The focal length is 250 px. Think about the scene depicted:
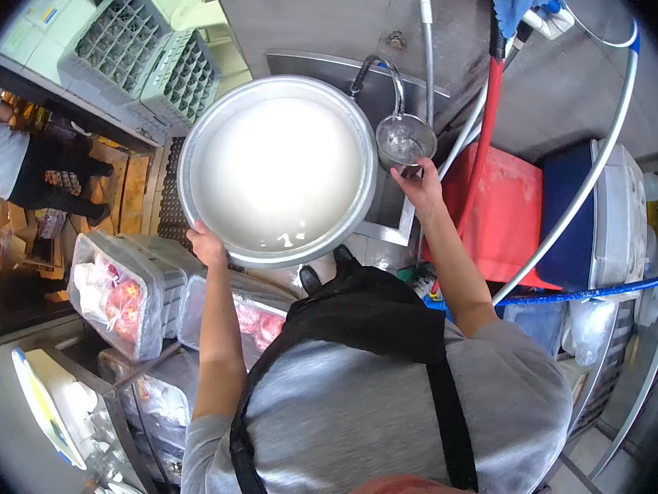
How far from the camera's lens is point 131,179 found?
49.58 inches

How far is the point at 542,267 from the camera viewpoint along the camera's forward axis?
678 millimetres

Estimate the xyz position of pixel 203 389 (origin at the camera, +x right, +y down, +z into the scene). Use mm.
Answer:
(-167, 190, 268)

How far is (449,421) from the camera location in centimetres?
13.2

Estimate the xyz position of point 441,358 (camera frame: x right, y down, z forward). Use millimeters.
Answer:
(95, 93, 182)

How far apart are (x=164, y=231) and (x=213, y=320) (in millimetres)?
1175

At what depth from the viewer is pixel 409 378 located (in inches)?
7.09

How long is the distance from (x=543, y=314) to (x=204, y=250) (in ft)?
3.78

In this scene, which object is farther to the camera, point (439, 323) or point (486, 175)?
point (486, 175)

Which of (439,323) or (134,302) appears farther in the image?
(134,302)

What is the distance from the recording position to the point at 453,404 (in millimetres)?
142

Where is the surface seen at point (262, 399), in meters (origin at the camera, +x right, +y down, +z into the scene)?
(-0.063, 0.145, 0.203)

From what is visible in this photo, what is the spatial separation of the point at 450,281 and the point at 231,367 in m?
0.36

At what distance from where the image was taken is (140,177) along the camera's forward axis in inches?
49.72

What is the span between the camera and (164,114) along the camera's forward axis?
0.95 meters

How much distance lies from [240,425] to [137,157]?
1.78 meters

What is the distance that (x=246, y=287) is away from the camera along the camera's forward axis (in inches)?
41.90

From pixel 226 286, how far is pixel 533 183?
3.417 ft

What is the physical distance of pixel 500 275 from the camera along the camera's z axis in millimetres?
723

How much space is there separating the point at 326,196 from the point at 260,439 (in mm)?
450
